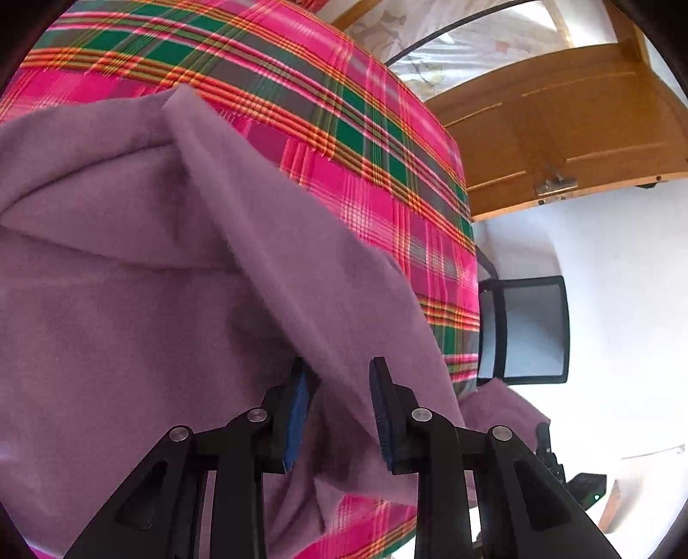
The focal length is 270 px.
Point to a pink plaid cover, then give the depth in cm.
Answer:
[344,128], 27.9 cm

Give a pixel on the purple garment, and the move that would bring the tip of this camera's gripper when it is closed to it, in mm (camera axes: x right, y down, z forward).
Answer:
(128, 323), offset (-122, -19, -17)

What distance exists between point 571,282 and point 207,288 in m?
1.356

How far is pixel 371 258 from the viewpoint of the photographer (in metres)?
0.215

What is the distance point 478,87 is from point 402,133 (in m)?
1.595

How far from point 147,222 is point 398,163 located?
336mm

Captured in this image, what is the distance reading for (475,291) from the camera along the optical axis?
471 mm

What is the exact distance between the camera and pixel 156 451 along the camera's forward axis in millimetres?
62

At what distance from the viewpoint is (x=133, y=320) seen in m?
0.116

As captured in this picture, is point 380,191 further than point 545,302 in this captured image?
No

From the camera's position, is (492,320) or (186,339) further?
(492,320)

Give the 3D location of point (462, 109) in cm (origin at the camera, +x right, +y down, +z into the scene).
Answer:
(75.9, -118.4, 126.0)

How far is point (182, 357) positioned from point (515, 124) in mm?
1564

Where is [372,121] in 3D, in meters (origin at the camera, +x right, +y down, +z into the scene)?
(0.042, -0.251, 0.323)

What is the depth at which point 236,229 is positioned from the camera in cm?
14.0

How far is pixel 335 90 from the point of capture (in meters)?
0.279

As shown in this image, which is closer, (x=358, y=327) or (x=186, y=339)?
(x=186, y=339)

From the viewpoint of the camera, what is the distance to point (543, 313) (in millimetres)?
950

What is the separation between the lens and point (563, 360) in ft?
2.747
